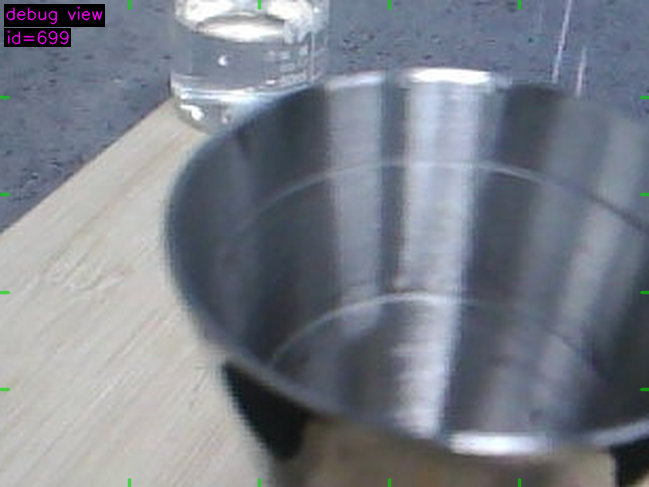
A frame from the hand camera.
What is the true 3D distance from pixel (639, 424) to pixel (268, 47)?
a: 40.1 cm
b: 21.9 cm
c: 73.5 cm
b
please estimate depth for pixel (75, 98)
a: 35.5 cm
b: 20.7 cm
a
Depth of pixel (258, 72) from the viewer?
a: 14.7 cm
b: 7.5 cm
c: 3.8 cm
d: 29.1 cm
d
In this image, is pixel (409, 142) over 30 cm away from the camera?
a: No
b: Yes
a
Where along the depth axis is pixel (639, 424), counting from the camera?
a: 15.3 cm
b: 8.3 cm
b
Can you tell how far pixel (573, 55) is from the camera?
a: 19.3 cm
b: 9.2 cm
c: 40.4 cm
c
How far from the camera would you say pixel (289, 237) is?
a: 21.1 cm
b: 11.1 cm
b
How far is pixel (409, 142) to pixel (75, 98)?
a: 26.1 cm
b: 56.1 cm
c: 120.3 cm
a
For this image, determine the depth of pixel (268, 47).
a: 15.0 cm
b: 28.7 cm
b
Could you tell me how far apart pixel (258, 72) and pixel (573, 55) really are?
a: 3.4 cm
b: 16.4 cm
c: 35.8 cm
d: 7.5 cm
b
